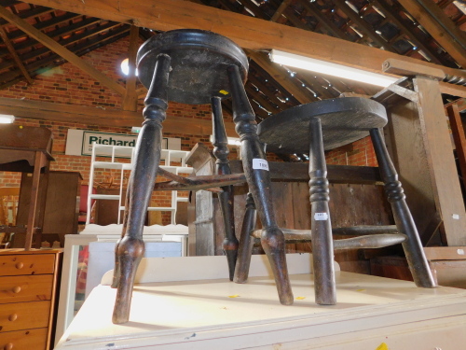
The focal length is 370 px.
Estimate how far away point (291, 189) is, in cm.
134.0
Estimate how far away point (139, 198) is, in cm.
76.0
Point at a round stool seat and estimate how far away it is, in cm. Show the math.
Pixel: (332, 121)
Opposite edges: (259, 136), (386, 112)
Size in the image = √((386 - 259)² + (136 - 112)²) = 129 px
True size ≈ 31.2 cm
Distance = focal length × true size / size in the image = 370 × 31.2 / 129 = 89.5 cm
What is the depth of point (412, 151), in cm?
131.7
